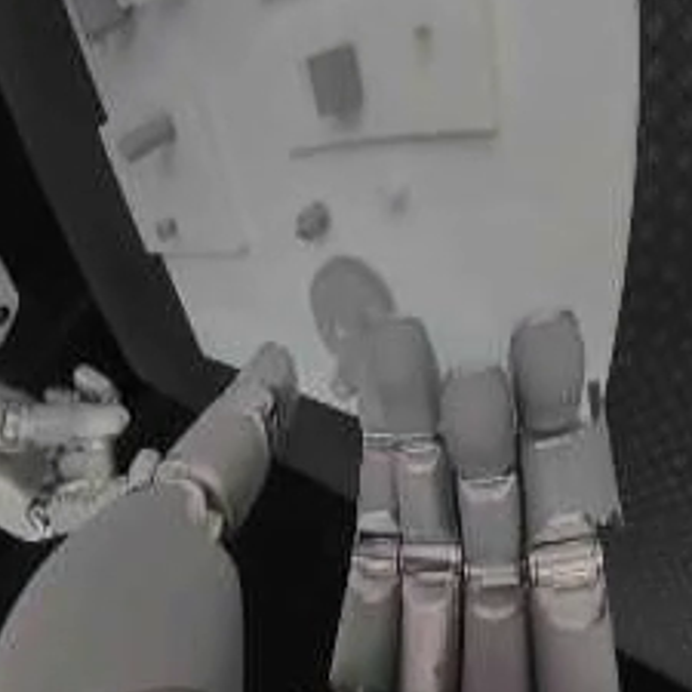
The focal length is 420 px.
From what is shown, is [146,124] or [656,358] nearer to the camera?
[656,358]

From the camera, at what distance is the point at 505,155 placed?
161mm

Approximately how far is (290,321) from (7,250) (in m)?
1.04

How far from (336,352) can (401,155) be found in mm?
104

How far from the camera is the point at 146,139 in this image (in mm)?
241

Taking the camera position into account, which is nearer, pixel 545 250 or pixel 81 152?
pixel 545 250

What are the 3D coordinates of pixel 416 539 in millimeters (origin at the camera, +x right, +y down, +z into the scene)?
(18, 37, 97)

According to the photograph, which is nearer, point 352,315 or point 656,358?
point 656,358

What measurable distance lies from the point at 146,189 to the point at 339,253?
0.591 feet

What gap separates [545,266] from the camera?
17.2cm

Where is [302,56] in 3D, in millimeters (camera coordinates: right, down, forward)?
(-18, -109, 185)

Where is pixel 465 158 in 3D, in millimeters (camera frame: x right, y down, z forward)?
(50, -64, 172)

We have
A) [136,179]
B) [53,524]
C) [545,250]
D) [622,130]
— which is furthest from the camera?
[136,179]

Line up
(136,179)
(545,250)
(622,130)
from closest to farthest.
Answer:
1. (622,130)
2. (545,250)
3. (136,179)

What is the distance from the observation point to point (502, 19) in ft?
0.45

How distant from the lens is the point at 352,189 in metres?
0.21

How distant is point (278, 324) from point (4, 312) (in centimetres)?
20.3

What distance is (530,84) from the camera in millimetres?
141

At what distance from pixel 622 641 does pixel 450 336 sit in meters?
0.22

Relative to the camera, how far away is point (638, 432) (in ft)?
0.58

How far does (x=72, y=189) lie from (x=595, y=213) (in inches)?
21.68

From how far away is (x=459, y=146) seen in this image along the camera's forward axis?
0.561ft

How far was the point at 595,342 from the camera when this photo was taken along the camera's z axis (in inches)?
6.75
